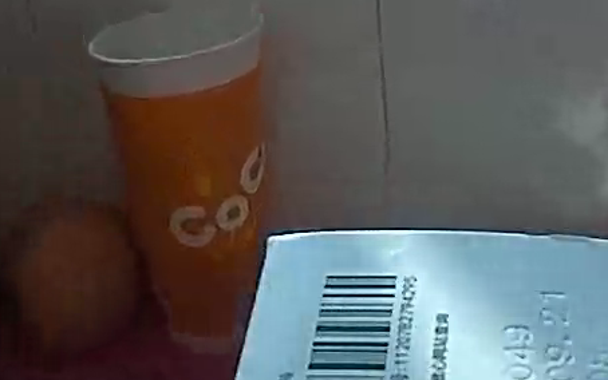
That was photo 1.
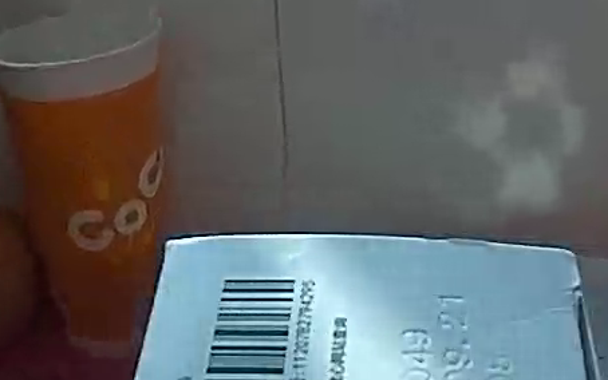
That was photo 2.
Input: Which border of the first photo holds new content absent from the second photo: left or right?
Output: left
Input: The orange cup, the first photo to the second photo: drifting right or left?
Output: left
